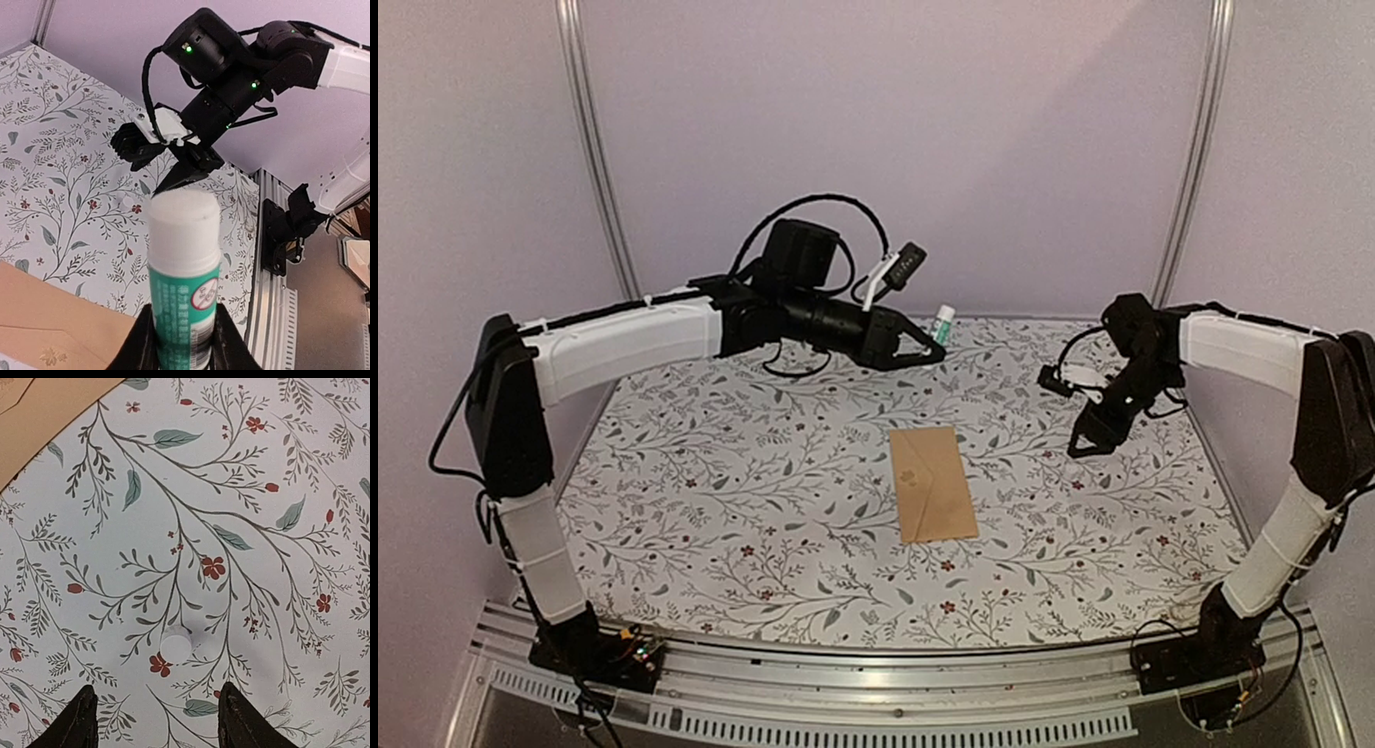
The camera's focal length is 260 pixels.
### Left or right of the gripper: the small white cap at (176, 646)?
right

### Determine the axial distance between the fingertips and the small white cap at (176, 646). (Unit: mm)
54

